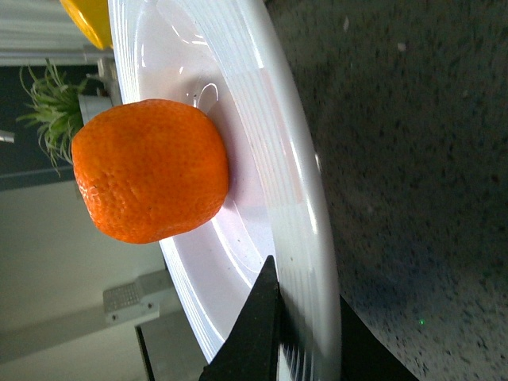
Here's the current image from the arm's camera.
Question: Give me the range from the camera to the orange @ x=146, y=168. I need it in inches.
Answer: Judging by eye, the orange @ x=146, y=168 is 4.9 in from the camera.

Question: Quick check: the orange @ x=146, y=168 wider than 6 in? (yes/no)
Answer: no

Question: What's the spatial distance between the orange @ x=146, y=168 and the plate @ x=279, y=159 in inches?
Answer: The straight-line distance between the orange @ x=146, y=168 and the plate @ x=279, y=159 is 3.1 in.

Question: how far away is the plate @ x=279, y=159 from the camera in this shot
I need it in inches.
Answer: Relative to the camera, the plate @ x=279, y=159 sits at a depth of 2.5 in.

